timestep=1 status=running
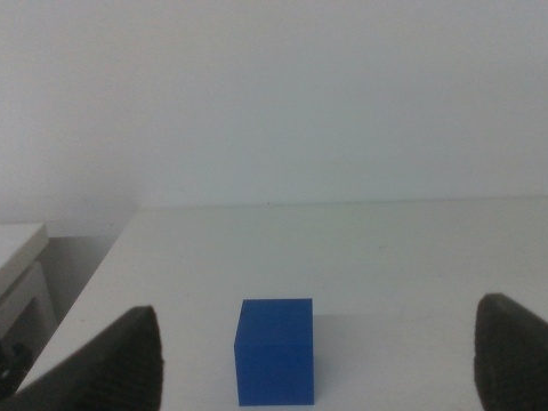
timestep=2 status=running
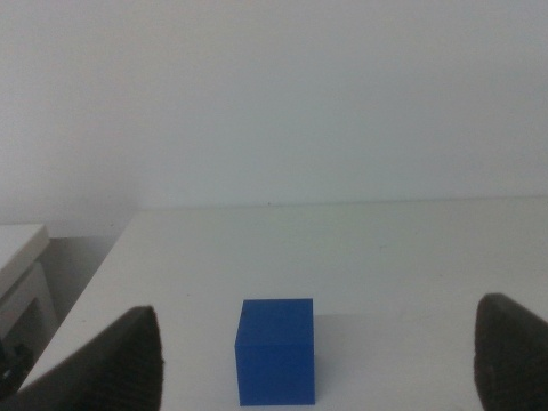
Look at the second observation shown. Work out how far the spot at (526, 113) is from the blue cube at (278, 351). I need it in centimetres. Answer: About 44.8 cm.
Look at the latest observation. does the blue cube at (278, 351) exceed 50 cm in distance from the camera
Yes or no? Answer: No.
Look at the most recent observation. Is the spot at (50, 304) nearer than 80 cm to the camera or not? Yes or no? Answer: Yes.
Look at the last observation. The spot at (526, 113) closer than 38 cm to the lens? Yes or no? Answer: No.
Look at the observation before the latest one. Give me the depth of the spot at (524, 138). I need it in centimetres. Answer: About 60.7 cm.
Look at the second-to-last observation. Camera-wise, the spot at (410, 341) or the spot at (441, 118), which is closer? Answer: The spot at (410, 341).
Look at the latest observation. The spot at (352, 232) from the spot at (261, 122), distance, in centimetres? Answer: About 16.7 cm.
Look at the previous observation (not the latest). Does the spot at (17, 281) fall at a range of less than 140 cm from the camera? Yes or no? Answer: Yes.
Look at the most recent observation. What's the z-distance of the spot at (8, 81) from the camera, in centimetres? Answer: About 59.7 cm.
